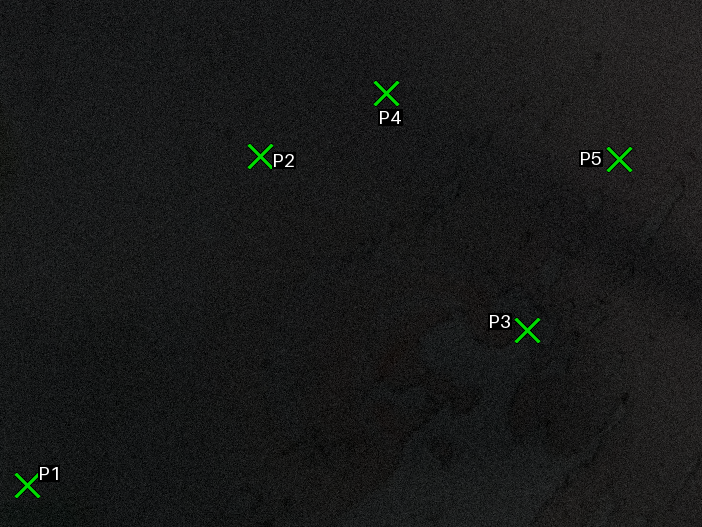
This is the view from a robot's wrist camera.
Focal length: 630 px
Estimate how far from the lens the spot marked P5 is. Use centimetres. 12.3 centimetres
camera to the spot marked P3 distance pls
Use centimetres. 12.1 centimetres
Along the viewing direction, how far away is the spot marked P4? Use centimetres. 11.6 centimetres
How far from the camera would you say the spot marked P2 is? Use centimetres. 11.3 centimetres
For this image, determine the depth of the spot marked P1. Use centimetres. 10.8 centimetres
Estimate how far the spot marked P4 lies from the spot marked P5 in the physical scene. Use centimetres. 4.8 centimetres
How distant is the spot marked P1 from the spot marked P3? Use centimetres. 8.6 centimetres
